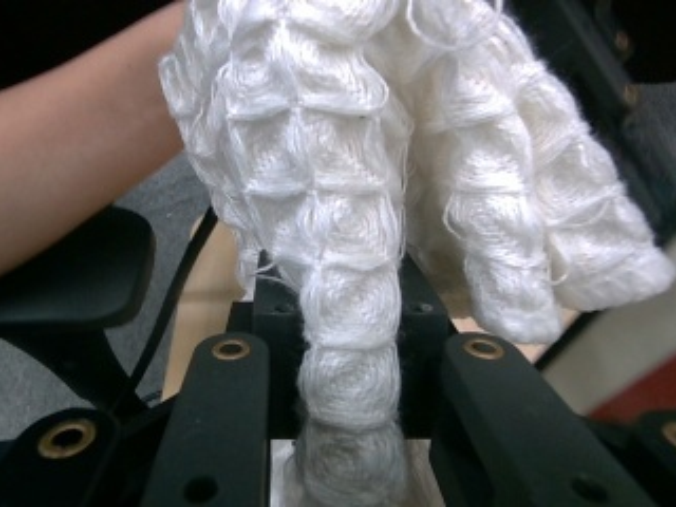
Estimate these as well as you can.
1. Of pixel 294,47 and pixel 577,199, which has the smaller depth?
Pixel 294,47
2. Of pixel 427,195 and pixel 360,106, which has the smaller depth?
Pixel 360,106
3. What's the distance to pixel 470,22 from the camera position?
About 8.4 centimetres
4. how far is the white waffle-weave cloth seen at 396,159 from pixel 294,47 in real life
About 2.6 centimetres
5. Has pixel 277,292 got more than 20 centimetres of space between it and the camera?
No
